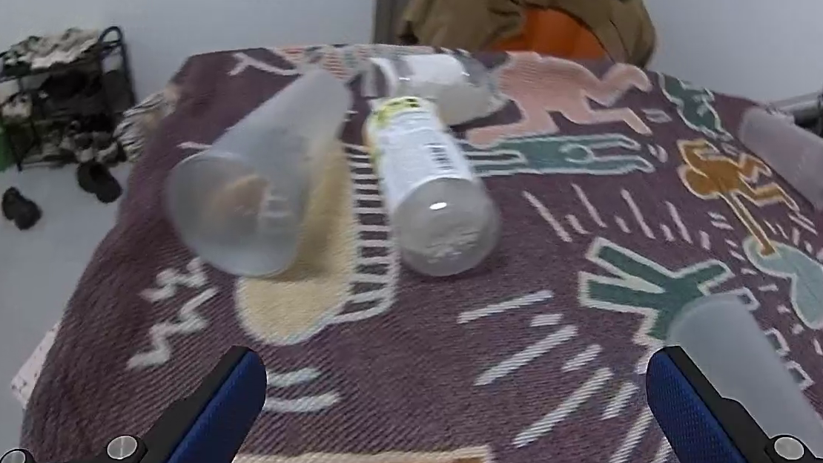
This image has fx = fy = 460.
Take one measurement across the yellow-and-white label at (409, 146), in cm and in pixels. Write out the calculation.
Physical span ≈ 5.5 cm
Endpoints: (373, 161), (448, 131)
Span in the image = sqrt((448 - 373)^2 + (161 - 131)^2) = 81 px
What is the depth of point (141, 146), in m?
0.40
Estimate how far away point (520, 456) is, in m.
0.20
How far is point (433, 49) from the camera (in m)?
0.47
